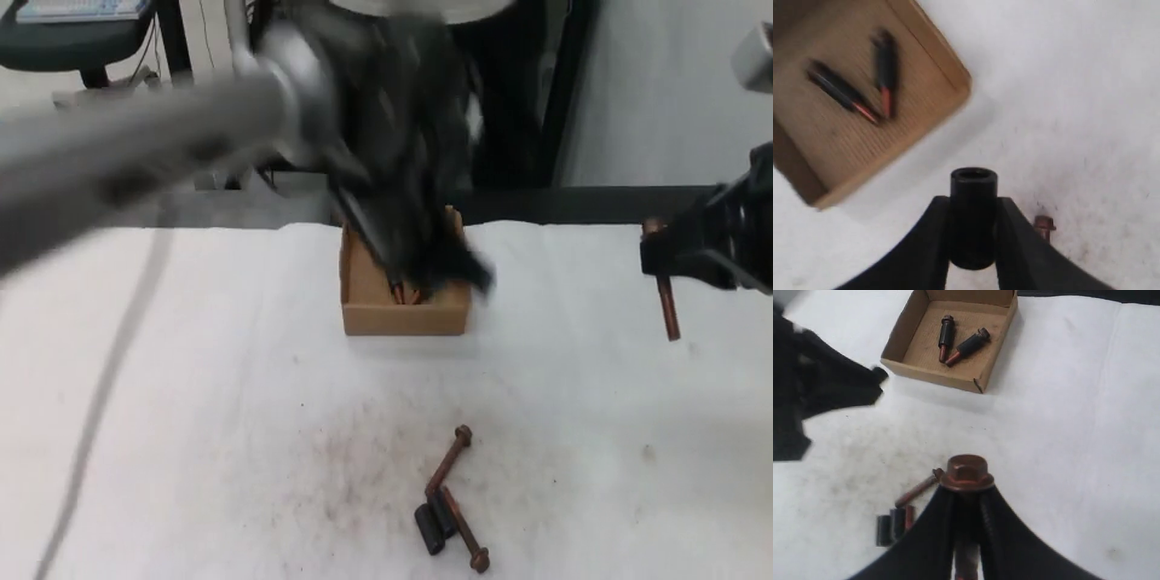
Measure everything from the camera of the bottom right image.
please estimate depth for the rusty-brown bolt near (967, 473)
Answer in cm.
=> About 10.5 cm from the camera.
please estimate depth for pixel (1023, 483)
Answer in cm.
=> About 33.9 cm from the camera.
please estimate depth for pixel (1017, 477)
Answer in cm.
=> About 34.4 cm from the camera.
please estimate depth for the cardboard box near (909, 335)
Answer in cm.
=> About 46.3 cm from the camera.
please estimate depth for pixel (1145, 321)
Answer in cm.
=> About 36.8 cm from the camera.
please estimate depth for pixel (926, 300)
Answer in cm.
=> About 48.0 cm from the camera.
